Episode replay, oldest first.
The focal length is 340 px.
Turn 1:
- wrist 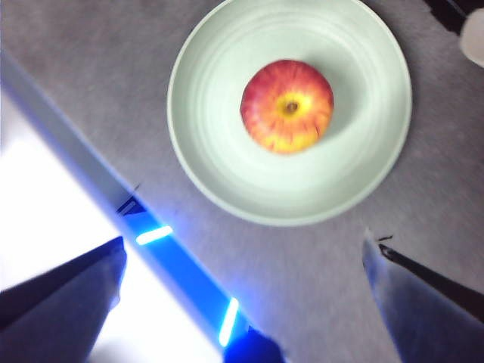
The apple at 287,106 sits 24.1 centimeters from the camera.
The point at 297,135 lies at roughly 24.1 centimeters from the camera.
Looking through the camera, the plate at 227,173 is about 31.3 centimeters away.
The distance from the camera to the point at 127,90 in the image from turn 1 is 32.9 centimeters.
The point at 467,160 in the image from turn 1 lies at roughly 28.3 centimeters from the camera.
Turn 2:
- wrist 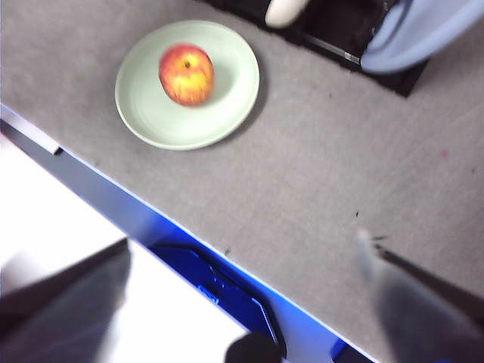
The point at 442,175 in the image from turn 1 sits 28.8 centimeters from the camera.
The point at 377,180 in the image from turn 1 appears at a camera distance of 27.5 centimeters.
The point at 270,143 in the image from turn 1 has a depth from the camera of 24.6 centimeters.
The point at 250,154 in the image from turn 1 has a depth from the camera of 31.1 centimeters.
